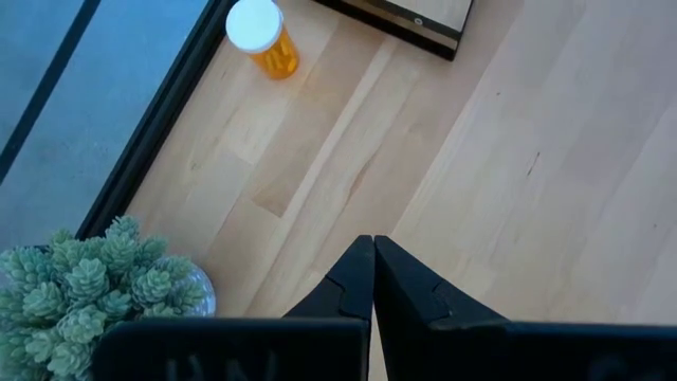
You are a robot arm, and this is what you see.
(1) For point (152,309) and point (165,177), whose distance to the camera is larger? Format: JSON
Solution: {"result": "point (165,177)"}
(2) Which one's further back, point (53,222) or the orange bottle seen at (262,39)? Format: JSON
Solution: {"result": "point (53,222)"}
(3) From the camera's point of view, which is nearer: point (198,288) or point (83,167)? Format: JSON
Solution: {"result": "point (198,288)"}
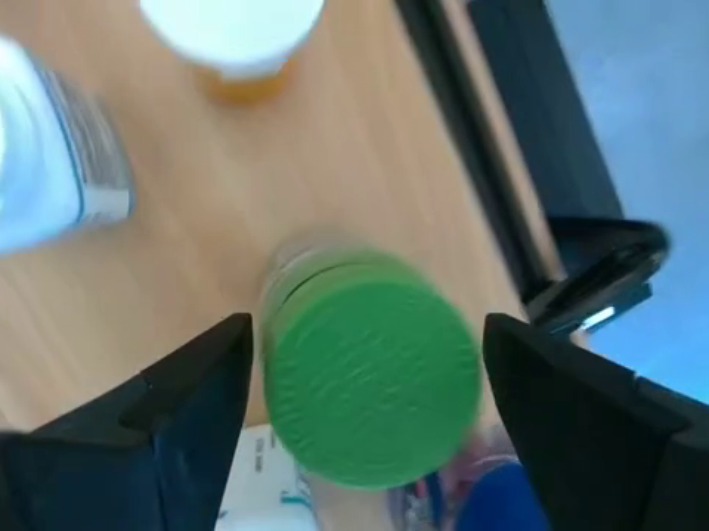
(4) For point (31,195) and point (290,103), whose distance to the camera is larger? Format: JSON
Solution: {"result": "point (290,103)"}
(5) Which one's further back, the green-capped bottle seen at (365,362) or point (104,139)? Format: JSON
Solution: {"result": "point (104,139)"}
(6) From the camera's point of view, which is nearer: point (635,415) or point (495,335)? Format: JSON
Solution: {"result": "point (635,415)"}
